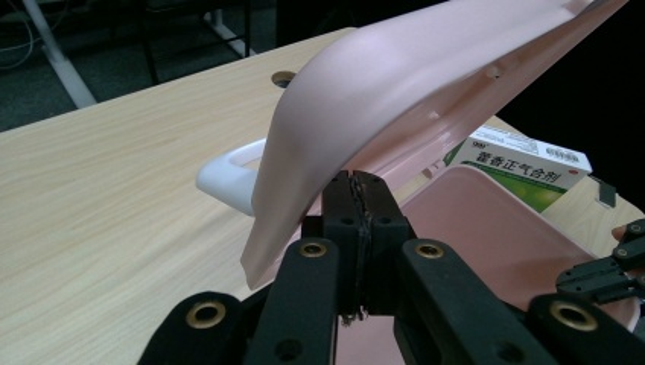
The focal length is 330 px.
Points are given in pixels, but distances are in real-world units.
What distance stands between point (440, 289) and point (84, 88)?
1.652 meters

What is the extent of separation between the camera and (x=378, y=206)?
9.2 centimetres

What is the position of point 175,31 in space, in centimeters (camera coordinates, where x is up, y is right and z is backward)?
(80.9, -78.3, -175.0)

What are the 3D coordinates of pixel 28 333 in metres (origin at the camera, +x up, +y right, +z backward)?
(-0.124, -0.241, -0.268)

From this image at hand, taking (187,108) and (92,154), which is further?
(187,108)

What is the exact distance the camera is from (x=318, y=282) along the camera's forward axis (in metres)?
0.063

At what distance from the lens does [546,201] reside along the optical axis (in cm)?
40.6

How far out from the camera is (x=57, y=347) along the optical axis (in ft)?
0.871

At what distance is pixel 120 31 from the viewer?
166.2 centimetres

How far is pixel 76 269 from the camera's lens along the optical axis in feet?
1.000

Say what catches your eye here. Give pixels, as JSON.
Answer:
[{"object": "lid", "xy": [396, 98]}]

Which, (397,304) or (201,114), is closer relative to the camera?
(397,304)

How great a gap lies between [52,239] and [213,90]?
28.2cm

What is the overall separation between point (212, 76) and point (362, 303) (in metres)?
0.510

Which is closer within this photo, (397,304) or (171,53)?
(397,304)

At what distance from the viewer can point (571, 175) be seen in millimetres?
372

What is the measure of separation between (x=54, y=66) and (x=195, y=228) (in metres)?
1.545

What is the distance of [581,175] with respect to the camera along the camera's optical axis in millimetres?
368
